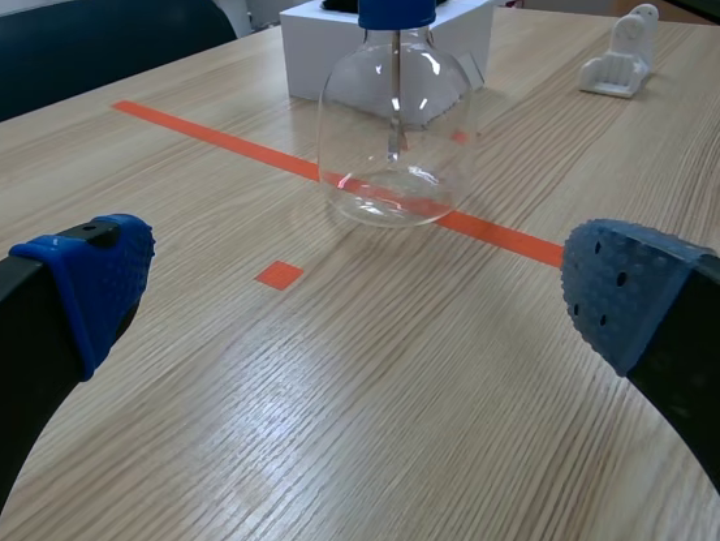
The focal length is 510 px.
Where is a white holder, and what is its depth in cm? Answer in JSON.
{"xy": [617, 73], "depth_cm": 45.0}
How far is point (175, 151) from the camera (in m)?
0.414
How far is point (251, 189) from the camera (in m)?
0.356
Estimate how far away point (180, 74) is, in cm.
57.8
